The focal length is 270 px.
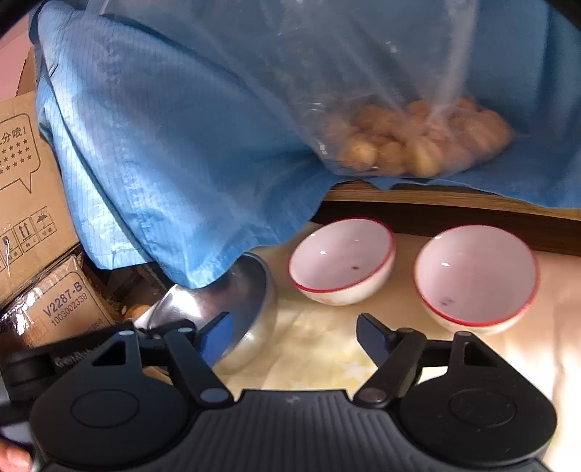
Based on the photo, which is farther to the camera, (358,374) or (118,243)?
(118,243)

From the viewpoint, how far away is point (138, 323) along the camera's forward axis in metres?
0.23

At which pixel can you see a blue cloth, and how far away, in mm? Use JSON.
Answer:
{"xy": [174, 145], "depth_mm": 214}

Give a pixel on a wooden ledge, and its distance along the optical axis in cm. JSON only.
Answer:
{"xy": [454, 203], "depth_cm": 16.3}

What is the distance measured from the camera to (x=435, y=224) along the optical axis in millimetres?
202

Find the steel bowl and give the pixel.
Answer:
(254,296)

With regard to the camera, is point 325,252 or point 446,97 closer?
point 446,97

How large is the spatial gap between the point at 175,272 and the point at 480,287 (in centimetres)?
24.1

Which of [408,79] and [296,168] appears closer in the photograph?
[408,79]

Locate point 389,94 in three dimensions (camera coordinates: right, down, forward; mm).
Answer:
(61, -102, 144)

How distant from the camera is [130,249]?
0.22 metres

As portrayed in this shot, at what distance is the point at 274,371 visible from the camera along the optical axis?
0.596 ft

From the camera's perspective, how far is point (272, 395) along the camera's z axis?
5.7cm

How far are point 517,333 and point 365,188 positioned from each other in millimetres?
156

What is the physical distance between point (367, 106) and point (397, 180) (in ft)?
0.19

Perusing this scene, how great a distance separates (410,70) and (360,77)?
0.03 metres

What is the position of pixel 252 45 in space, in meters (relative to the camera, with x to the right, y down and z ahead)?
(-0.027, -0.130, 0.130)

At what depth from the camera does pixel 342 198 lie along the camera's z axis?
8.93 inches

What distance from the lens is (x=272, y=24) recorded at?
4.42 inches

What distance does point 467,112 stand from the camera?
0.14 m
